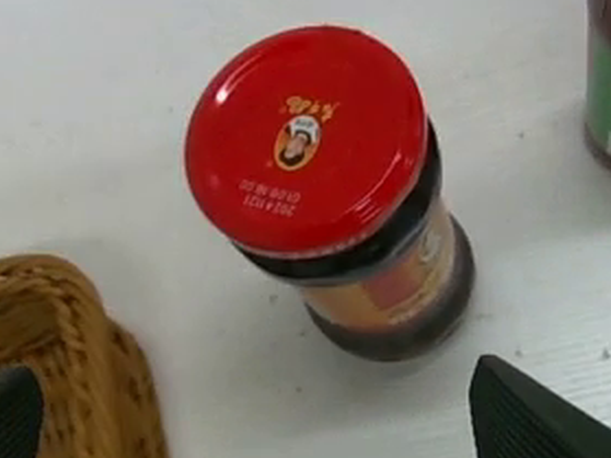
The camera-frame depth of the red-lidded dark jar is 8.7 inches.
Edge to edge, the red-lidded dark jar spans 2.4 inches.
